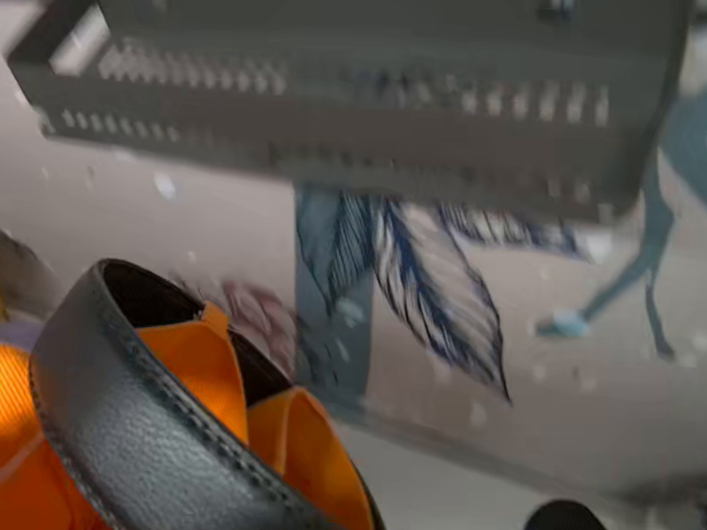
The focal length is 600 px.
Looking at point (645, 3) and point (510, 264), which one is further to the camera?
point (510, 264)

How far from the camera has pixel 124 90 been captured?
0.38m

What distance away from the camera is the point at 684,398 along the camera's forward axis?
56.7 centimetres

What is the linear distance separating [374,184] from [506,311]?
0.831 feet

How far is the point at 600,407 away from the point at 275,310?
0.32 metres

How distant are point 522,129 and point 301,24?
200 mm

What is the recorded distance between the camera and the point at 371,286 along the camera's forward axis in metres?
0.62

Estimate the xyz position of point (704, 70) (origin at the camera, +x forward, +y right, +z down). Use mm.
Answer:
(451, 205, -105)

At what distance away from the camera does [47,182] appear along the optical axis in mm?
689

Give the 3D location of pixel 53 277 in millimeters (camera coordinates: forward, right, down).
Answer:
(775, -418, 12)

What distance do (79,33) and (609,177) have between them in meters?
0.38

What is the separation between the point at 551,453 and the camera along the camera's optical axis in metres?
0.64

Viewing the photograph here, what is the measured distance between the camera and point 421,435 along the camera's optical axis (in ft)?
2.19

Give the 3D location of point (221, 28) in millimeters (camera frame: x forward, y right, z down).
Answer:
(469, -103, -164)

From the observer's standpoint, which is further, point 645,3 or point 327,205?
point 327,205

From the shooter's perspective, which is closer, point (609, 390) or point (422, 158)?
point (422, 158)

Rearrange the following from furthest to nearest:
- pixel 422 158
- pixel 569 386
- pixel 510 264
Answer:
pixel 569 386 > pixel 510 264 > pixel 422 158

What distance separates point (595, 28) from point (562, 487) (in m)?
0.40

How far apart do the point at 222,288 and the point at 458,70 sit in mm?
361

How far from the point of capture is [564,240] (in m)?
0.54

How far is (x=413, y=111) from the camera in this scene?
326 millimetres

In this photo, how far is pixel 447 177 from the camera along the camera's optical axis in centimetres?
36.1

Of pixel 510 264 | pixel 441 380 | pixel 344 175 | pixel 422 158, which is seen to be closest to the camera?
pixel 422 158
